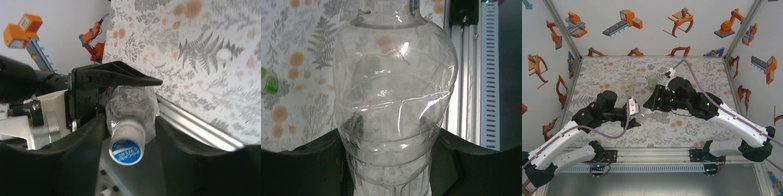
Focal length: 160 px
Ignoring sideways offset, the aluminium rail @ (196, 126) is ahead of the fingertips along the gripper's pointing direction by 14.1 cm.
Taken left-right from the claw, the aluminium rail @ (196, 126) is located 17.9 cm right.
